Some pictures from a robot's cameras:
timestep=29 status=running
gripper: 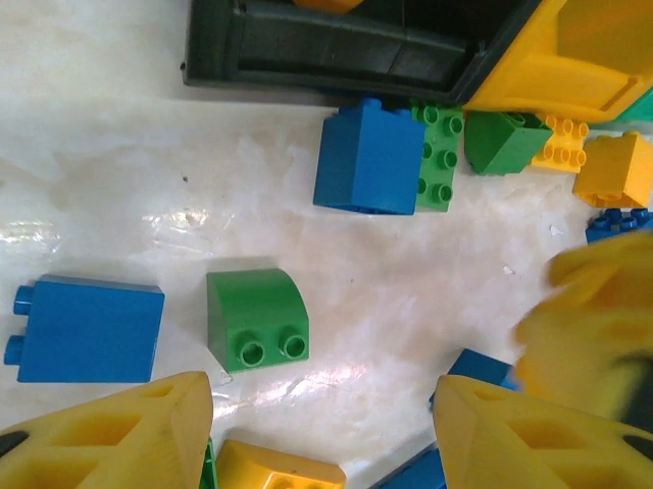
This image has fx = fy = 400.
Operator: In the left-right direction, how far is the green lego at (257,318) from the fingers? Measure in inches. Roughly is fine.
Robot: 1 left
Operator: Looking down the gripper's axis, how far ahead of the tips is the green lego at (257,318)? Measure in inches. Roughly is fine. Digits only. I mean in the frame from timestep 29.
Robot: 2
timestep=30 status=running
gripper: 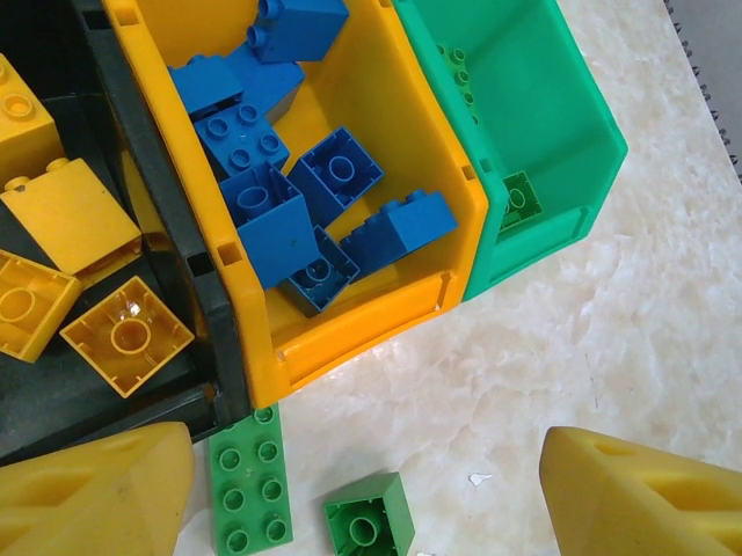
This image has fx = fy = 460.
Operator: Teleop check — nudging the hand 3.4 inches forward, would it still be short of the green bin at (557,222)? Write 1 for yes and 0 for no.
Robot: 1
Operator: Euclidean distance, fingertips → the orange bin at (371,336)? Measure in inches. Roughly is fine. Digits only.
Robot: 5
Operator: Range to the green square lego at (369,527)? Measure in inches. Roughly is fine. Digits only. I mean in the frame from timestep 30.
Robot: 9
